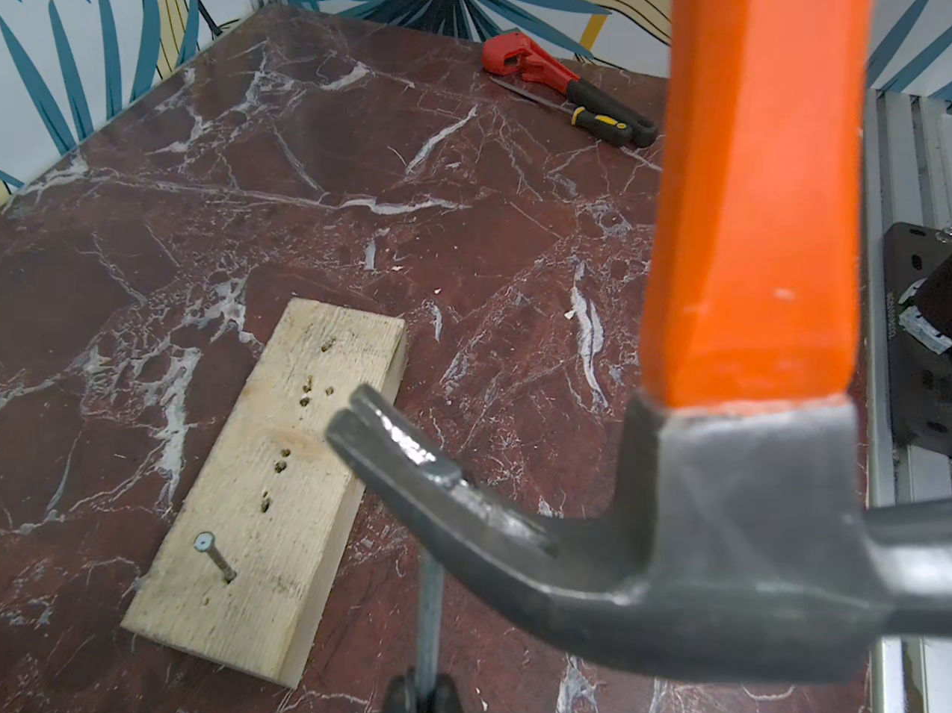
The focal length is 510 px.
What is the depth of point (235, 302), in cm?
38.9
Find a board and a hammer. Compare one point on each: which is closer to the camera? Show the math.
Board: pixel (273, 497), depth ≈ 26.2 cm
Hammer: pixel (737, 572), depth ≈ 6.7 cm
Comparison: 6.7 < 26.2
Answer: hammer
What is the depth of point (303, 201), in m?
0.45
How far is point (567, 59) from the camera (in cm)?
59.3
